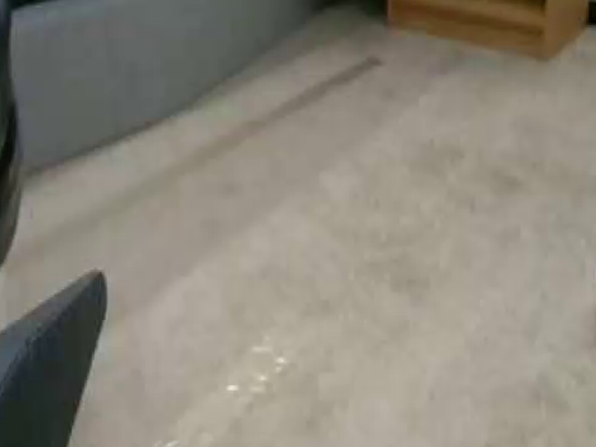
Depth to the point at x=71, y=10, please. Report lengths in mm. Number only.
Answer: 901
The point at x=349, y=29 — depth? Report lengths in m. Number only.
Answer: 1.503
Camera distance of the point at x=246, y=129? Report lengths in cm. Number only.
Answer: 104.8
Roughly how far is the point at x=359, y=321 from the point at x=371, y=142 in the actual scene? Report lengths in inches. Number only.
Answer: 15.6
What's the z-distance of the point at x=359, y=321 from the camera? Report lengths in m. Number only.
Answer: 0.659
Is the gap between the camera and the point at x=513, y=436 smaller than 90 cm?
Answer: yes
